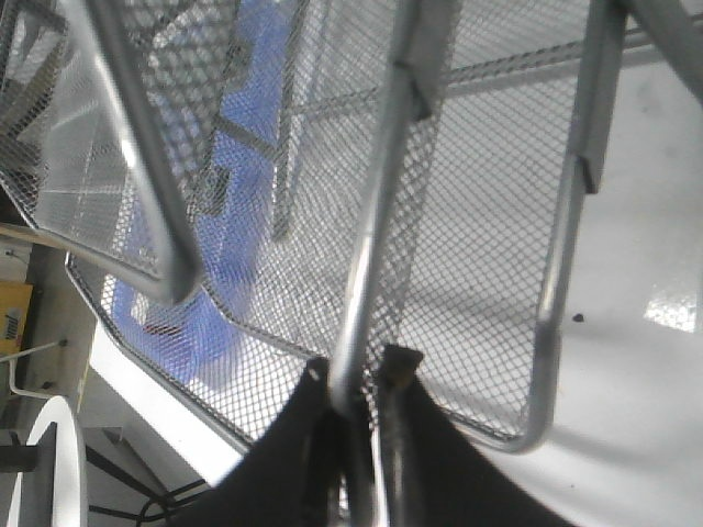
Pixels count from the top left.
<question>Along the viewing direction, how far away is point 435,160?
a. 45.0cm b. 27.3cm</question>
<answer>b</answer>
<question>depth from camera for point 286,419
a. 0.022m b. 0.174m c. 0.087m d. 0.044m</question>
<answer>c</answer>
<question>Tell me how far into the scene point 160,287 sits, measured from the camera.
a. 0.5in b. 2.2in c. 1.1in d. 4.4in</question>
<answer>d</answer>
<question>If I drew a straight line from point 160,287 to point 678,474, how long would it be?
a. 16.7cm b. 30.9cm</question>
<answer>a</answer>
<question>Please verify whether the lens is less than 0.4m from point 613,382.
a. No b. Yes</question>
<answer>b</answer>
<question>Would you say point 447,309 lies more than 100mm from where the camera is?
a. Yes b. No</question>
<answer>a</answer>
